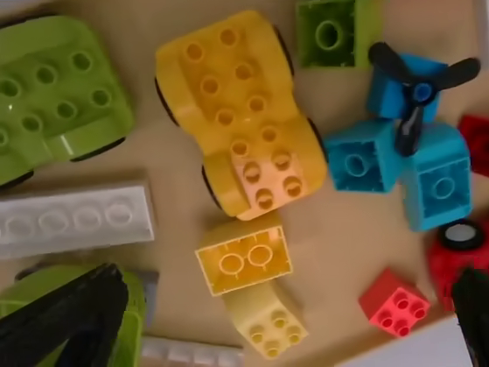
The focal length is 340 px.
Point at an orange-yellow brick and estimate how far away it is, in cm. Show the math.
Location: (245, 256)
Edges: (200, 266), (285, 240)
Size in pixels = sqrt((285 - 200)^2 + (266 - 240)^2) = 89 px
Actual size ≈ 4.8 cm
Distance from the camera = focal length * actual size / size in pixels = 340 * 4.8 / 89 = 18.3 cm
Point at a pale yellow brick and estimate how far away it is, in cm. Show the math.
Location: (265, 319)
Edges: (239, 333), (291, 299)
Size in pixels = sqrt((291 - 239)^2 + (333 - 299)^2) = 62 px
Actual size ≈ 3.8 cm
Distance from the camera = focal length * actual size / size in pixels = 340 * 3.8 / 62 = 20.8 cm
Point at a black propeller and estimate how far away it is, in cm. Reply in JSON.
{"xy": [413, 91], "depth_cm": 17.0}
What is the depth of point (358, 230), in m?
0.22
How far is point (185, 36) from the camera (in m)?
0.15
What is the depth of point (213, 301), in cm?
22.1
